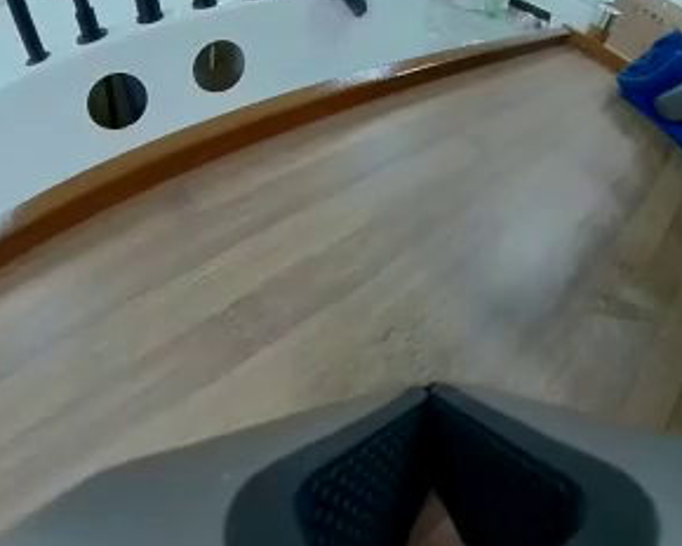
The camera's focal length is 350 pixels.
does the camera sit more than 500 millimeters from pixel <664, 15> yes
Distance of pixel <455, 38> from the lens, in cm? 186.6 centimeters
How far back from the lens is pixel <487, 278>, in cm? 13.7 centimeters
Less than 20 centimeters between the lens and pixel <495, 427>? yes
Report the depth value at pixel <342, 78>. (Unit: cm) 18.0 centimeters
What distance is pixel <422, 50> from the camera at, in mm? 895 millimeters
